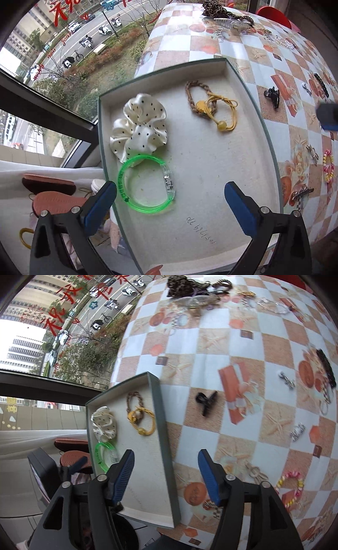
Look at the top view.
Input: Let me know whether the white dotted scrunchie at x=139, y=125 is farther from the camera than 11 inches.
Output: no
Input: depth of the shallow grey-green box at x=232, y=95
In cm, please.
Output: The shallow grey-green box at x=232, y=95 sits about 17.6 centimeters away.
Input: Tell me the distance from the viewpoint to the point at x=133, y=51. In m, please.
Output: 1.314 meters or so.
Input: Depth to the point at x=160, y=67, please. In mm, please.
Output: Roughly 207 millimeters.
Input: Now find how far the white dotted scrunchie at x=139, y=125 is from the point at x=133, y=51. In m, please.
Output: Around 1.716 meters, point to point.
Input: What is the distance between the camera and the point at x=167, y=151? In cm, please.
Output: Approximately 17.3 centimeters.
